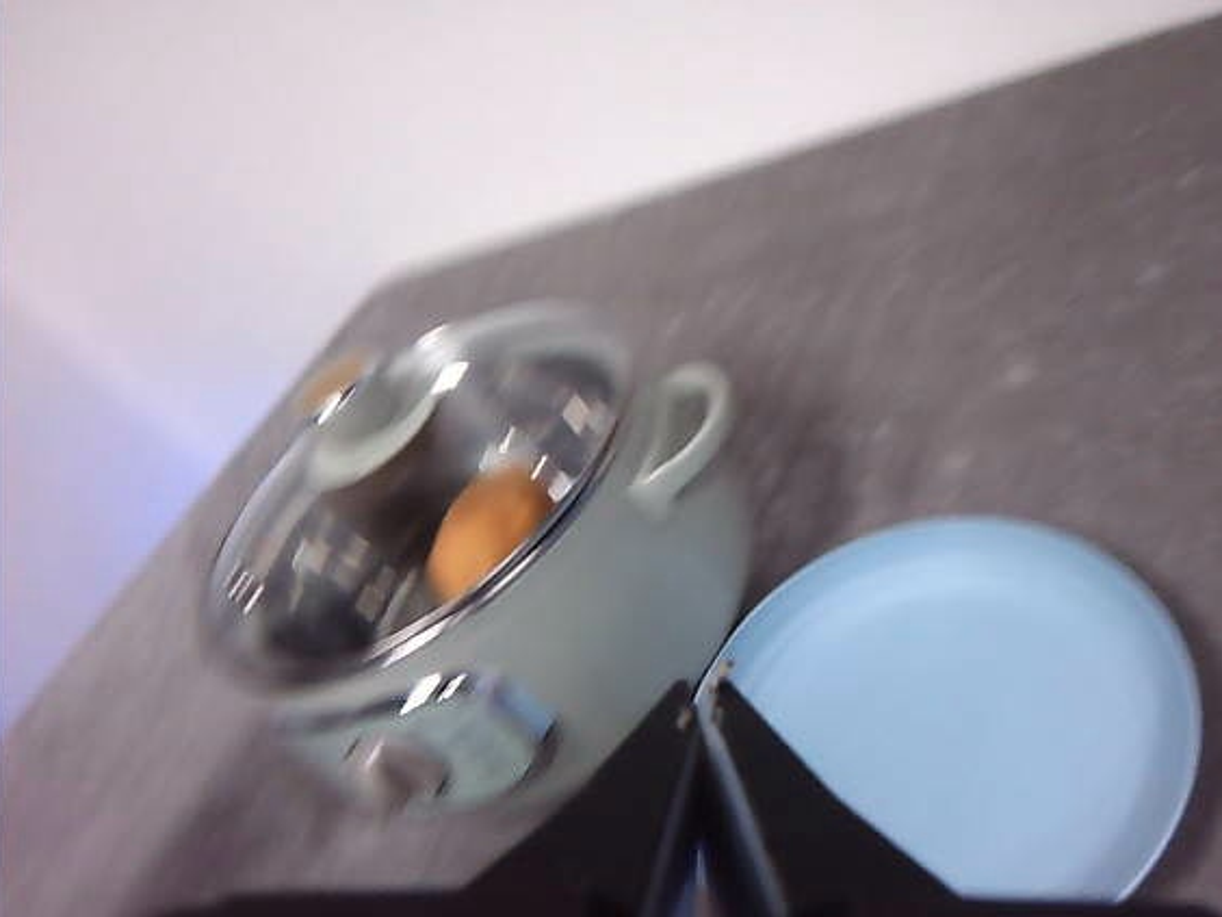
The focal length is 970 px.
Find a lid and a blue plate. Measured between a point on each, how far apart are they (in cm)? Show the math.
Lid: pixel (326, 586), depth: about 50.6 cm
Blue plate: pixel (980, 681), depth: about 39.6 cm
Offset across the image: about 30.9 cm
Depth offset = 50.6 - 39.6 = 11.0 cm
Total distance = sqrt(offset across the image^2 + depth offset^2) = sqrt(30.9^2 + 11.0^2) = 32.8 cm
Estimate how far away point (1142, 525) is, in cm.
41.4
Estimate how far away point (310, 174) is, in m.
1.023
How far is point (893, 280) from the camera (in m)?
0.618
